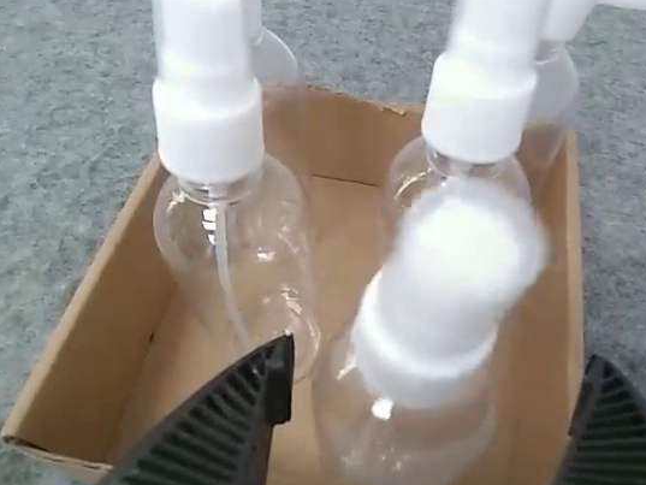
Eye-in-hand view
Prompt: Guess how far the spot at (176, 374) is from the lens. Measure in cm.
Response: Its depth is about 21.4 cm.

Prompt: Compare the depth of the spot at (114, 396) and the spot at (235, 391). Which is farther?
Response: The spot at (114, 396) sits farther back.

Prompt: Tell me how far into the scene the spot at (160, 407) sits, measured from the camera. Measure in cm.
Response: 20.9 cm, roughly.

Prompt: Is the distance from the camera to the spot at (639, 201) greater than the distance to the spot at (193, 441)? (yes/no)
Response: yes

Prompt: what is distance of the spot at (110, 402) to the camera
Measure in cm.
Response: It's about 20.2 cm away.

